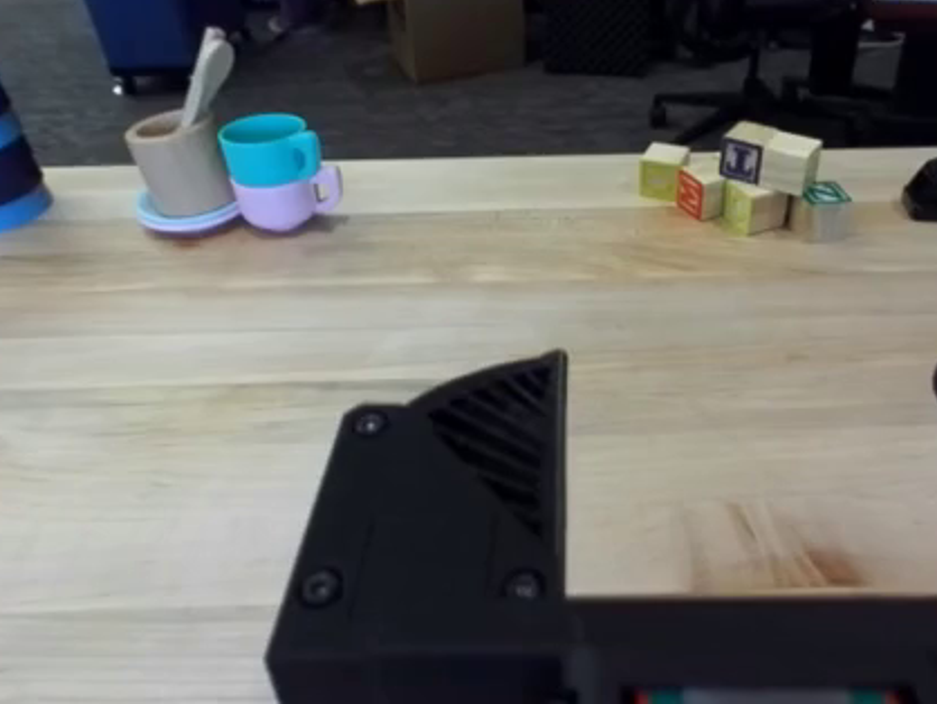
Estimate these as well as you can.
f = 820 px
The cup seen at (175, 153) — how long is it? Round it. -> About 8 centimetres.
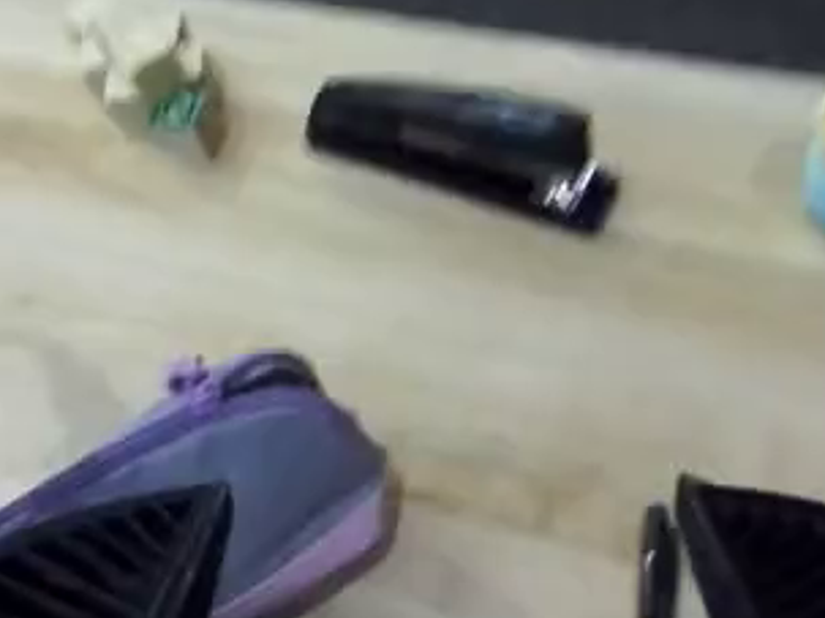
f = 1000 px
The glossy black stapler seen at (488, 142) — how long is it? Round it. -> About 17 centimetres.
